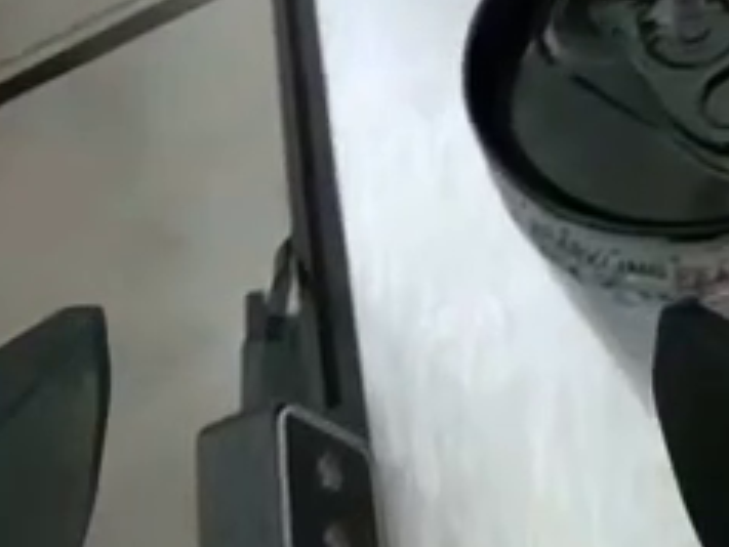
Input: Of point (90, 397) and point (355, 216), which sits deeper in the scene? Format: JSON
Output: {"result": "point (355, 216)"}
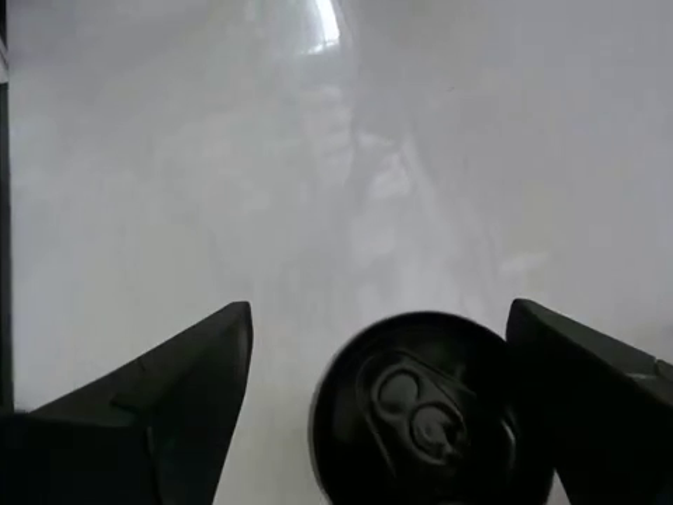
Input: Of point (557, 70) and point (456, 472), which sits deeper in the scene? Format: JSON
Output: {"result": "point (557, 70)"}
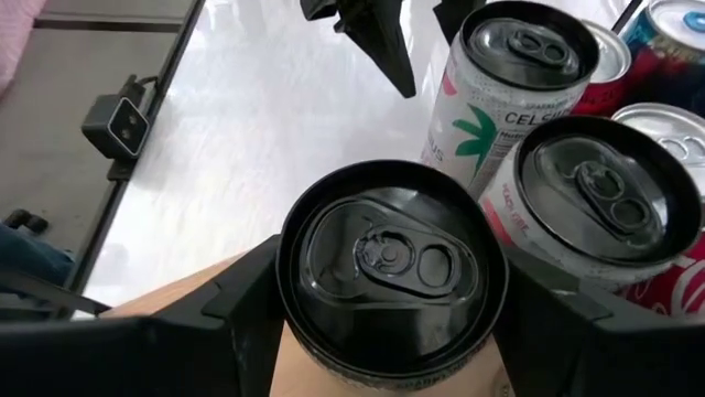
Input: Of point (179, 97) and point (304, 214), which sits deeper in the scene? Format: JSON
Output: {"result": "point (179, 97)"}
